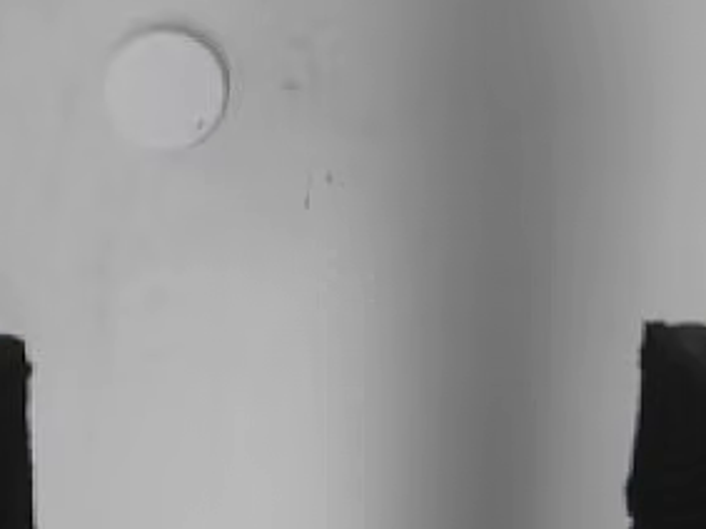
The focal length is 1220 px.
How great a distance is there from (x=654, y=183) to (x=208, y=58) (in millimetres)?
147

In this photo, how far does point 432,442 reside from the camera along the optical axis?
15.55 inches

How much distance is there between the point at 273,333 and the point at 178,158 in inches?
2.49

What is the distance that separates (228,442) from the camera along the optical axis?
1.296 feet

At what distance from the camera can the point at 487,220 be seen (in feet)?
1.278

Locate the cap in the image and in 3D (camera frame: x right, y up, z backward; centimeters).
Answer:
(163,88), at (-6.0, 5.6, -38.6)

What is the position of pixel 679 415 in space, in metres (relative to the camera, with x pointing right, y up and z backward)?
(0.029, -0.013, -0.109)

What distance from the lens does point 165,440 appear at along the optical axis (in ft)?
1.296

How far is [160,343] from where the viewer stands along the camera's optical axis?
39.3 centimetres

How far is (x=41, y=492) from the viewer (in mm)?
396

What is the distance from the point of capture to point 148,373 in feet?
1.290

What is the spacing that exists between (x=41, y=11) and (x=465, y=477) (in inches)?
7.89

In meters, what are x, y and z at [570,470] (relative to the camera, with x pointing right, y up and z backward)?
(0.069, -0.065, -0.396)

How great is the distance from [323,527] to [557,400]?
85 mm

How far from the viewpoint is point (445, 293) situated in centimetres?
39.1
